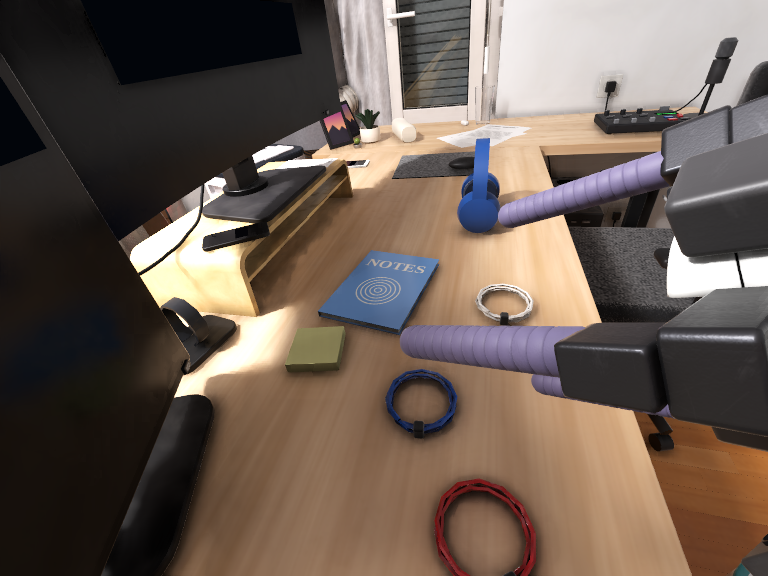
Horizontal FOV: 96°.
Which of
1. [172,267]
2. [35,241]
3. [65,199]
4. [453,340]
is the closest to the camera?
[453,340]

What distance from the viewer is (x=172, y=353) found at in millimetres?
439

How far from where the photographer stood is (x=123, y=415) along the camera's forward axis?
0.338 m

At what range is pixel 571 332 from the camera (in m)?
0.108

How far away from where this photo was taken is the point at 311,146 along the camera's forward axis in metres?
1.839

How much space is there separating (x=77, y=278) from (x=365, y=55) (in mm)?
1802

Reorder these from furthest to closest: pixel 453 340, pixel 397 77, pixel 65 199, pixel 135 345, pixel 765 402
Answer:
1. pixel 397 77
2. pixel 135 345
3. pixel 65 199
4. pixel 453 340
5. pixel 765 402

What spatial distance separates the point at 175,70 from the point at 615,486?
0.724 m

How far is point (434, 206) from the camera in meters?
0.919

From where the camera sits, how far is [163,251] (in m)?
0.608

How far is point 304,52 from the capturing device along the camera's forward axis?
0.805 meters

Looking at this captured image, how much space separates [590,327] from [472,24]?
190.3 cm

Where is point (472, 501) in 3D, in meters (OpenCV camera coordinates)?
(0.087, 0.210, 0.343)

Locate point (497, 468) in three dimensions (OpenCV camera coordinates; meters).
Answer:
(0.119, 0.189, 0.366)

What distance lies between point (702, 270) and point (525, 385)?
366 millimetres

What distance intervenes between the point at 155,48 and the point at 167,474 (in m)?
0.521

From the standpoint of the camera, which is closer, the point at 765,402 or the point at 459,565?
the point at 765,402

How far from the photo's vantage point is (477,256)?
27.59 inches

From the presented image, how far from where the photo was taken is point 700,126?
0.148 metres

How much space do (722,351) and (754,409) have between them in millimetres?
12

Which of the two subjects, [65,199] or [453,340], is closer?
[453,340]

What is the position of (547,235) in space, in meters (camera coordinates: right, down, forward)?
(0.347, -0.111, 0.738)

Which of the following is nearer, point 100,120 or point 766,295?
point 766,295
